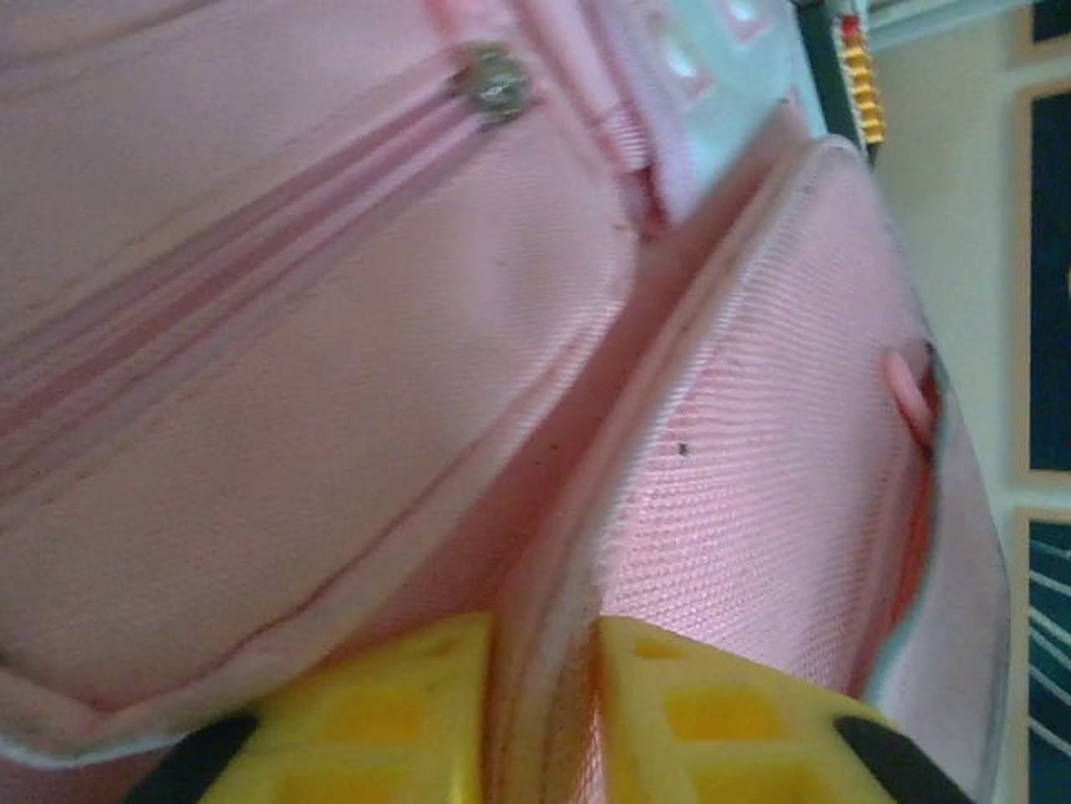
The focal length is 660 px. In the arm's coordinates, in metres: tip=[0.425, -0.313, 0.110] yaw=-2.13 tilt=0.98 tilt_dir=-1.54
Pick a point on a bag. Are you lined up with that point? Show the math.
Bag: pixel (337, 421)
Where the gripper would land if lowered vertically: (542, 647)
Gap right in the image ~ -0.020 m
Gap up in the image ~ 0.032 m
Image right, in the arm's axes = (cos(yaw), sin(yaw)) = (cos(-2.13), sin(-2.13)) = (-0.531, -0.848)
Image up, in the arm's axes = (-sin(yaw), cos(yaw)) = (0.848, -0.531)
Move = gap right * image right + gap up * image up = -0.020 * (-0.531, -0.848) + 0.032 * (0.848, -0.531) = (0.038, 0.000) m
Goal = tip + move = (0.425, -0.313) + (0.038, 0.000) = (0.463, -0.313) m
Distance to move = sqrt(0.038**2 + 0.000**2) = 0.038 m
Lined up (within 0.02 m)? 0.038 >= 0.02, so no
